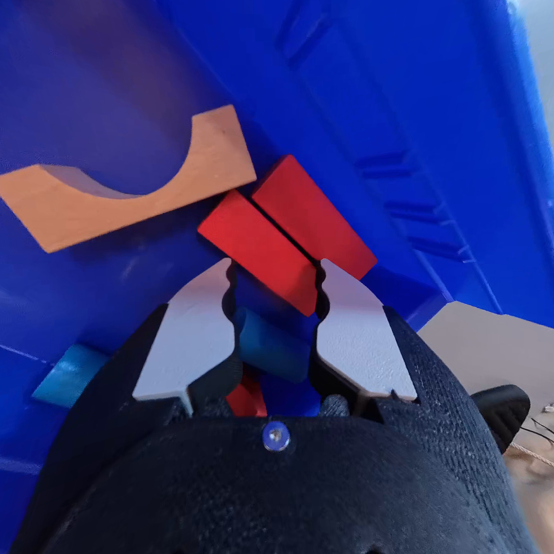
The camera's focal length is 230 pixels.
In camera coordinates, the red blocks near (258, 248) has a depth of 127 mm.
Looking at the spot at (391, 227) and the bin near (389, 120), the camera sits closer to the bin near (389, 120).
The bin near (389, 120) and the red blocks near (258, 248) are 79 mm apart.
From the lens, the spot at (161, 101) is about 108 mm away.
Seen from the camera, the spot at (347, 530) lies at a depth of 38 mm.
In this photo, of the spot at (254, 545) and the spot at (206, 113), the more distant one is the spot at (206, 113).
